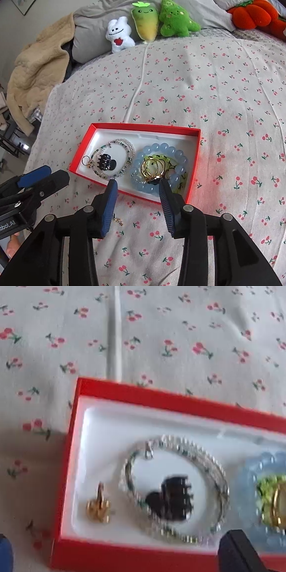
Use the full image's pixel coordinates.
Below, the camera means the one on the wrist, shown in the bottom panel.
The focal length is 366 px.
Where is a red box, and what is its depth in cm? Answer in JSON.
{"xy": [68, 478], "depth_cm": 17.7}
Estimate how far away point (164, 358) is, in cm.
28.9
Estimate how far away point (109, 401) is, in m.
0.208
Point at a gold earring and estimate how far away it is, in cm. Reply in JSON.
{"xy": [99, 507], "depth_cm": 18.1}
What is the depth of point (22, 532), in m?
0.198
